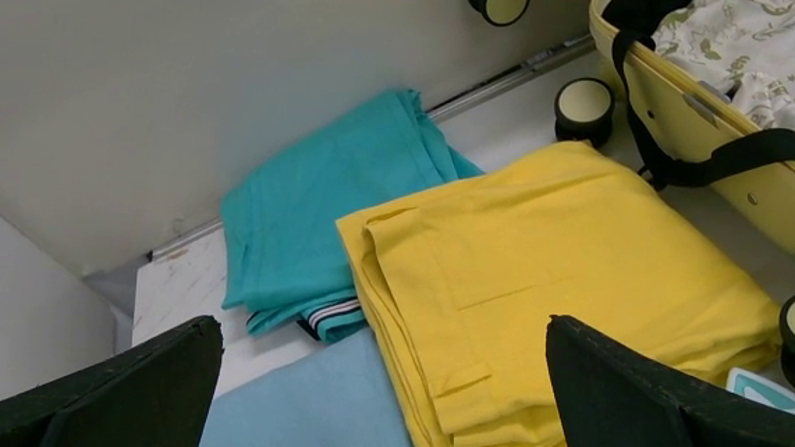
How far does the TCP still need to travel forward to reach the level of the black strap near [770, 146] (cm)?
17.9 centimeters

After a 10 centimeters push forward along its pointing axis, is the end effector still shy of the yellow garment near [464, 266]? Return a boolean.
True

Which way should I jog the tool to line it up with the black strap near [770, 146], left or right?
Right

Give the lateral move that would center the gripper on the yellow garment. (in cm)
Right 5.5 centimeters

